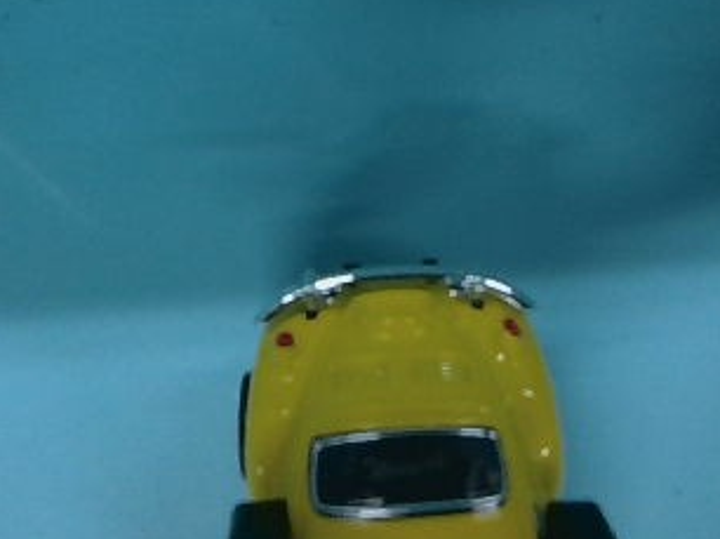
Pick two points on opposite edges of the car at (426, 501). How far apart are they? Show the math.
Real size ~ 3.9 cm
Opposite edges: (283, 503), (554, 500)
Size in the image = sqrt((554 - 283)**2 + (503 - 500)**2) = 271 px
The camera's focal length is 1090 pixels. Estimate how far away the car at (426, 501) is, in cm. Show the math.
Depth = focal length * real size / size in the image = 1090 * 3.9 / 271 = 15.7 cm
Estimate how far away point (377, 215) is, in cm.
18.8
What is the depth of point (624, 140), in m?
0.184
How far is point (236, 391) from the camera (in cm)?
19.3
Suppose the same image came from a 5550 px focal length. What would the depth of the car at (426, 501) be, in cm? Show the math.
Depth = focal length * real size / size in the image = 5550 * 3.9 / 271 = 79.9 cm
